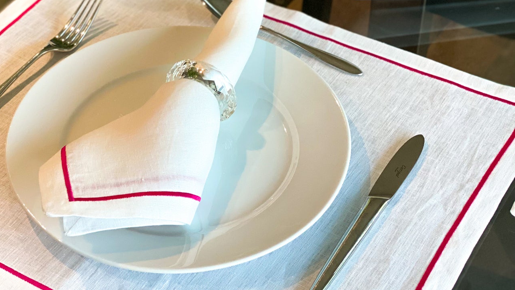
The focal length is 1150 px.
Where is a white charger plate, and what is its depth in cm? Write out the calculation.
Position in the image: (246, 164)
Edge pixels: (11, 125), (346, 171)
Apparent size = sqrt((346 - 11)**2 + (171 - 125)**2) = 338 px
Actual size ~ 26.3 cm
Depth = focal length * actual size / apparent size = 1150 * 26.3 / 338 = 89.5 cm
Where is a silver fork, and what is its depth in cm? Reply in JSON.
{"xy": [53, 45], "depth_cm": 101.8}
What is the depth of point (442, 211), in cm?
89.0
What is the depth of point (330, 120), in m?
0.901
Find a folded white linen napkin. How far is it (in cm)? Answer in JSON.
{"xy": [151, 146], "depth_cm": 83.3}
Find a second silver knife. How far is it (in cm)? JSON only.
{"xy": [366, 216], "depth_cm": 87.7}
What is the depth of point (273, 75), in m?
0.948
